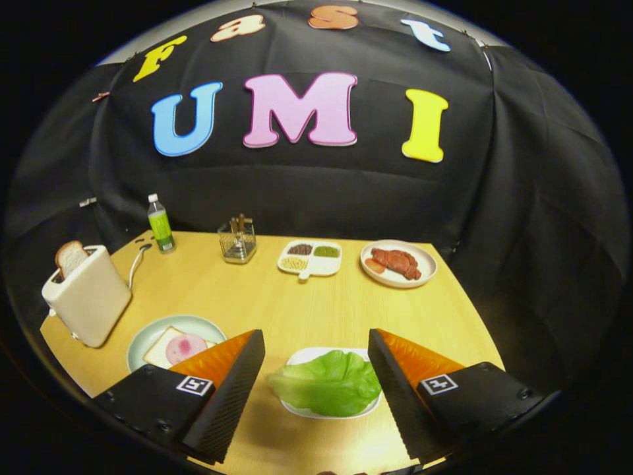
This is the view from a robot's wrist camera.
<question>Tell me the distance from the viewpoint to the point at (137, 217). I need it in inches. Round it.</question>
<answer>30 inches</answer>
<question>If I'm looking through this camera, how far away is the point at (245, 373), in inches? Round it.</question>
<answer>4 inches</answer>
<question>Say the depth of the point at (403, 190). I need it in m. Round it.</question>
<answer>0.67 metres</answer>
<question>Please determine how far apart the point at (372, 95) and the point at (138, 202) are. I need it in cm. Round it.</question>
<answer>105 centimetres</answer>
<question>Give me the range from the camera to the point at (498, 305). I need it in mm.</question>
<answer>569 millimetres</answer>
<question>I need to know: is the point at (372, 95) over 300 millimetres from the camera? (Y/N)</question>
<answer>Y</answer>
